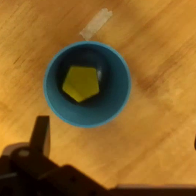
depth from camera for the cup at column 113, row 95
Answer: Estimated at 27.2 centimetres.
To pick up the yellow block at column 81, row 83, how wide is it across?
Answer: Looks like 4.0 centimetres.
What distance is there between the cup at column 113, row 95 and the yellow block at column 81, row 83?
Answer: Somewhere around 4.3 centimetres.
